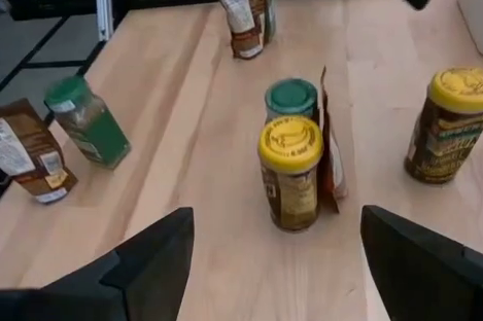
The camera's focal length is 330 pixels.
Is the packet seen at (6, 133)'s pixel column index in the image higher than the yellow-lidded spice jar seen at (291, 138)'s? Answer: No
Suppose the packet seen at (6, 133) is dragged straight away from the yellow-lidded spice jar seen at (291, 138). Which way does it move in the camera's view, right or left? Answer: Left
